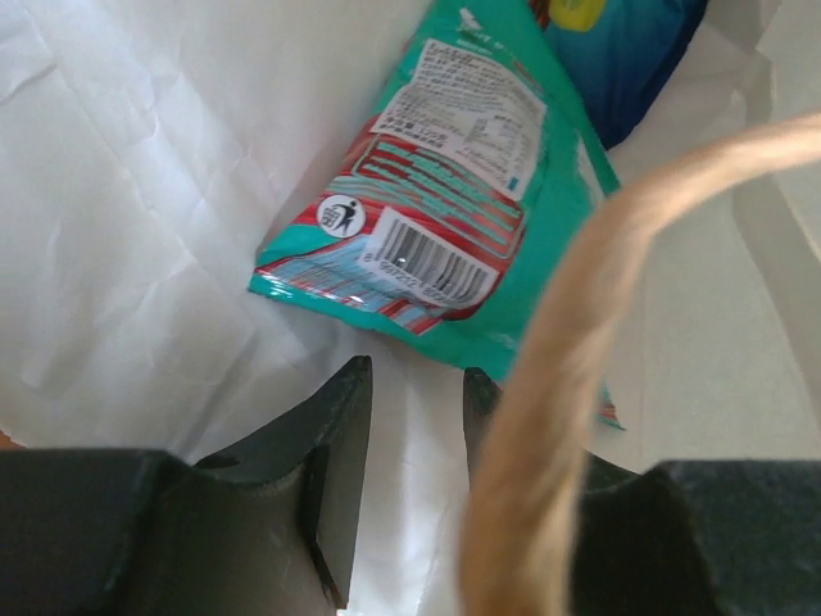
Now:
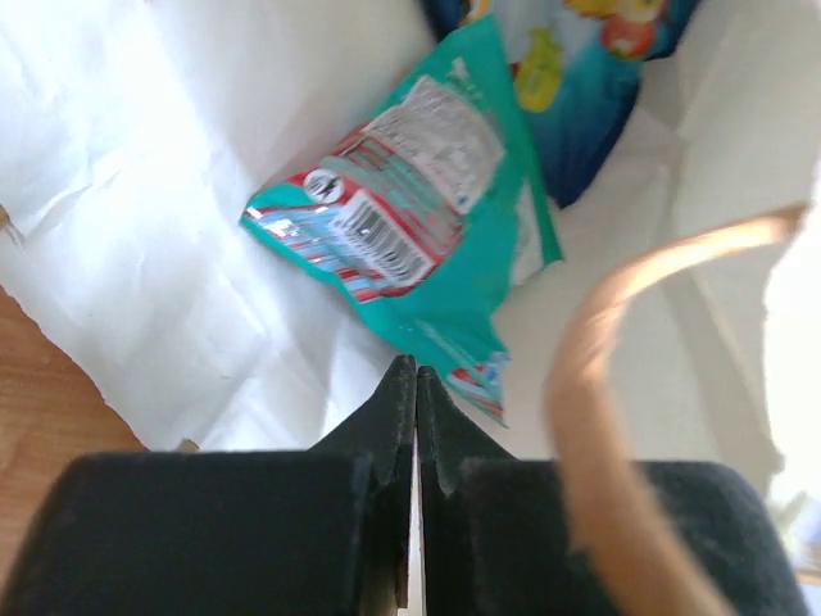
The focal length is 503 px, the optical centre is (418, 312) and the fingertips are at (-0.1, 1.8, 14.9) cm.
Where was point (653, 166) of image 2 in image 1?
[723, 94]
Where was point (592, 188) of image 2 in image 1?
[645, 122]
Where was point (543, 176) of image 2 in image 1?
[589, 118]
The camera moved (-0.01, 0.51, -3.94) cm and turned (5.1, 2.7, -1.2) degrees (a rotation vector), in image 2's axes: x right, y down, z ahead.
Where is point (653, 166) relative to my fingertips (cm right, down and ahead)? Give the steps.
Match in image 1: (723, 94)
Lens distortion: small
With the camera's turn undone = (723, 94) rotated by (-5.1, -2.7, 1.2) degrees = (686, 156)
Parallax in x = 686 - 653 = 33 px
Pixels from centre = 686 - 418 = 268 px
Depth = (focal length * move right - pixels from centre * move ahead) / parallax = (503 * (-0.01) - 268 * (-3.94)) / 33 = (-5.03 - (-1055.92)) / 33 = 1050.89 / 33 = 31.8 cm
Right of the camera: about 15.0 cm
Down from the camera: about -9.4 cm
Offset = (right, down, depth) - fingertips = (15.0, -9.4, 31.8) - (-0.1, 1.8, 14.9) = (15.1, -11.2, 16.9) cm
Is that point where the fingertips would close? no
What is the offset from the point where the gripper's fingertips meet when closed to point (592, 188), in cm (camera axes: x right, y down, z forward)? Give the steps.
Match in image 1: (645, 122)
Lens distortion: small, but the point shifts too little to triangulate reliably
Depth by eye: about 33.6 cm
Right of the camera = (x - centre x) * depth / focal length = (592 - 418) * 33.6 / 503 = 11.6 cm
Down from the camera = (y - centre y) * depth / focal length = (188 - 312) * 33.6 / 503 = -8.3 cm
Offset = (right, down, depth) - fingertips = (11.6, -8.3, 33.6) - (-0.1, 1.8, 14.9) = (11.7, -10.1, 18.7) cm
Is that point where the fingertips would close? no
